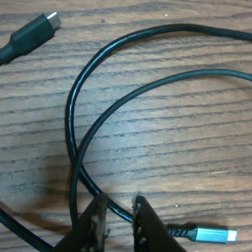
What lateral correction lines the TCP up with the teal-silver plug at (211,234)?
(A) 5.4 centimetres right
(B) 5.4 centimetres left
A
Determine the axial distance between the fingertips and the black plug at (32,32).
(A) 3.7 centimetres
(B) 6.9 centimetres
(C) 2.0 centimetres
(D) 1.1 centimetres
B
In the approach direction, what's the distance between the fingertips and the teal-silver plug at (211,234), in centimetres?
2.3 centimetres
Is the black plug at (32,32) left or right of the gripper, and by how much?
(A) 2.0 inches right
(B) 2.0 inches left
B
